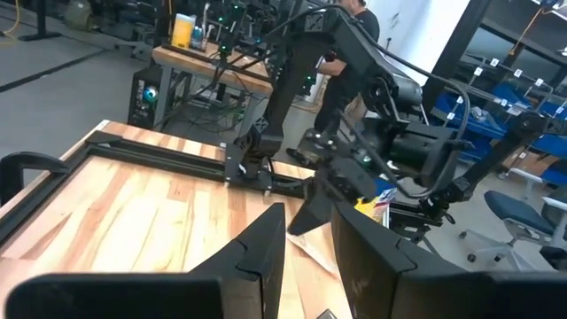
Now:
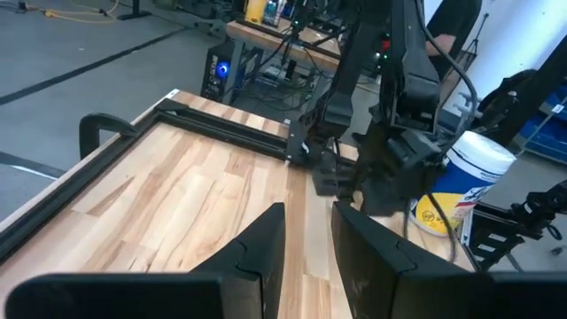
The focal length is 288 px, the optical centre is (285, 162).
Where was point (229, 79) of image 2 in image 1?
[159, 104]
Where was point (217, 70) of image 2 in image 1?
[145, 95]
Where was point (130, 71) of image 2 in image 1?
[40, 98]
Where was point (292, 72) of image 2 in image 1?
[223, 93]
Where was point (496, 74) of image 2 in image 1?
hidden
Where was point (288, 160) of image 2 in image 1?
[227, 182]
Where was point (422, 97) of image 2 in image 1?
moved
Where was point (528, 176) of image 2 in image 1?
hidden
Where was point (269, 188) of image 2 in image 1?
[212, 210]
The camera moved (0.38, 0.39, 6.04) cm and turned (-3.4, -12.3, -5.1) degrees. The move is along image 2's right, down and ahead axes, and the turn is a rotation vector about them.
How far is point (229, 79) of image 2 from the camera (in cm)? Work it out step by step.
Same point in image 1: (159, 104)
Lens distortion: small
Corrected for the turn = (159, 104) rotated by (3.4, 12.3, 5.1) degrees = (232, 82)
Disparity in x = 232 − 229 = 3 px, too small to triangulate
Depth by eye ≈ 198.9 cm
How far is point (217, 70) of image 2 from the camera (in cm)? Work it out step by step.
Same point in image 1: (145, 95)
Lens distortion: small
Corrected for the turn = (145, 95) rotated by (3.4, 12.3, 5.1) degrees = (220, 73)
Disparity in x = 220 − 217 = 3 px, too small to triangulate
Depth by eye ≈ 242.7 cm
